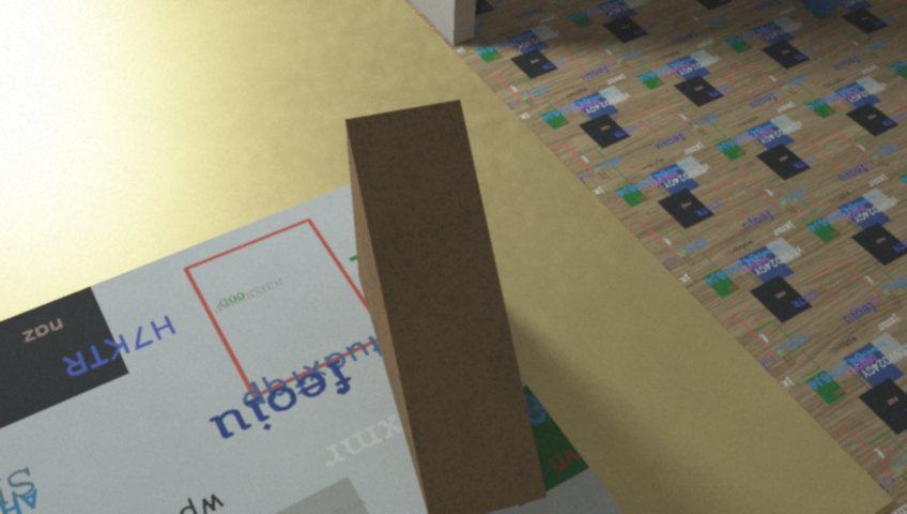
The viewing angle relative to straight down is 41 degrees.
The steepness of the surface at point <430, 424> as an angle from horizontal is 37 degrees.
